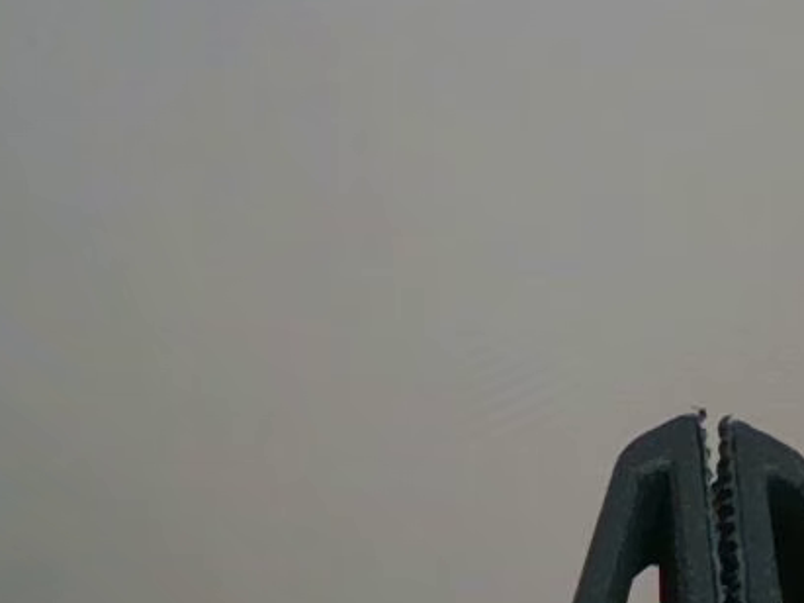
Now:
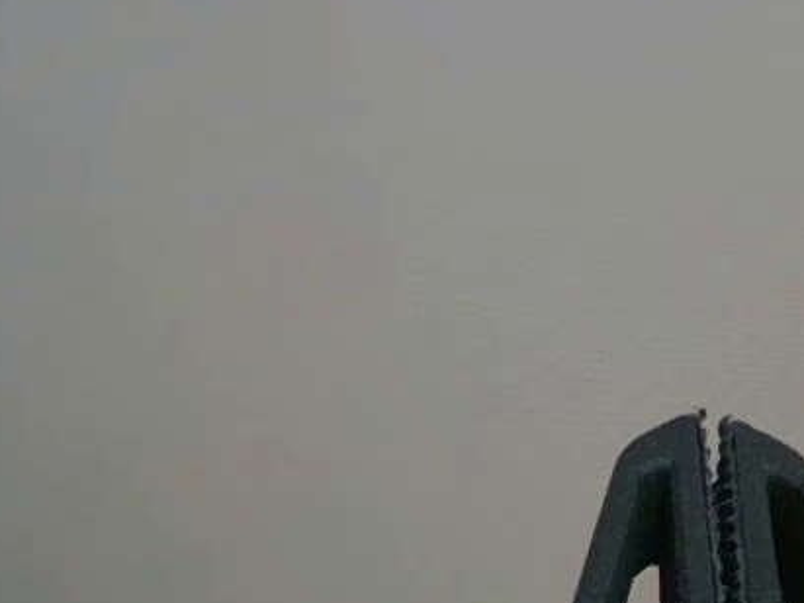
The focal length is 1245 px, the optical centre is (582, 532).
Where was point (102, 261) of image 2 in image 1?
[99, 263]
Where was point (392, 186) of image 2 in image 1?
[389, 189]
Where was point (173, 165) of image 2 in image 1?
[169, 167]
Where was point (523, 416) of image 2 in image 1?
[520, 418]
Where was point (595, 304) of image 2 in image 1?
[592, 306]
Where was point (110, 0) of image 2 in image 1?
[106, 3]
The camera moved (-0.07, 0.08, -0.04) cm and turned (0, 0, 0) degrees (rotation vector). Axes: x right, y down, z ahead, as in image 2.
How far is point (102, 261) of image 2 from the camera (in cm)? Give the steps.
Match in image 1: (99, 263)
Lens distortion: small
Without the rotation = (99, 263) rotated by (0, 0, 0) degrees = (99, 263)
Parallax in x = 99 - 102 = -3 px, too small to triangulate
Estimated depth ≈ 47.5 cm
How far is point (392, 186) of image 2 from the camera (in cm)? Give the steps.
Match in image 1: (389, 189)
Lens distortion: small
Without the rotation = (389, 189) rotated by (0, 0, 0) degrees = (389, 189)
Parallax in x = 389 - 392 = -3 px, too small to triangulate
Estimated depth ≈ 45.4 cm
